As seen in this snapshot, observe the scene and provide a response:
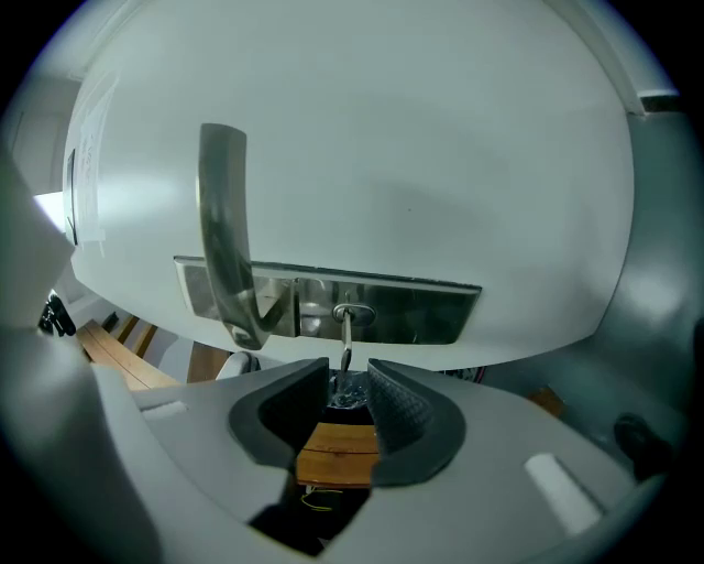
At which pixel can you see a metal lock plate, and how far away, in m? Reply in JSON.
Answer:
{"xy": [331, 303], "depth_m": 0.144}

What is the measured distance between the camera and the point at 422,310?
150 mm

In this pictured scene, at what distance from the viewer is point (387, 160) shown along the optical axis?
10.7 centimetres

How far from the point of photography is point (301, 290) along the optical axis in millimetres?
139

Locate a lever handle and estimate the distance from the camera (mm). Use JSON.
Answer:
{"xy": [226, 232], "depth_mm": 69}

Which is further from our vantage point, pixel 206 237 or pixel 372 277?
pixel 372 277

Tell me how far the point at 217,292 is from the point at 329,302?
88 millimetres

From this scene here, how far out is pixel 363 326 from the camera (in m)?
0.155

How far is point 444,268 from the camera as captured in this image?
14.1 cm

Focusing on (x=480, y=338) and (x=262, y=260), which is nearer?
(x=262, y=260)

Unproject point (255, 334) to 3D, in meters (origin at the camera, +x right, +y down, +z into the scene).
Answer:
(-0.065, 0.037, 0.100)

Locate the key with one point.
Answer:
(347, 351)

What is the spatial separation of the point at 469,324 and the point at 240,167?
9.69 inches

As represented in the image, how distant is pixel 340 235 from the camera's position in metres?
0.129

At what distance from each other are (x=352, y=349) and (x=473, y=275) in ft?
0.489

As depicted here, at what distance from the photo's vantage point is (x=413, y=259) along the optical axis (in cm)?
13.8

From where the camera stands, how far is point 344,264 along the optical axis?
13.9 centimetres

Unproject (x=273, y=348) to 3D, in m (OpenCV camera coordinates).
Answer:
(-0.093, 0.082, 0.177)

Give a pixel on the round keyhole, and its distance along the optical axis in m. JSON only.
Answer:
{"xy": [356, 316], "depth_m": 0.150}

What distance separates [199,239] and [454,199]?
235mm
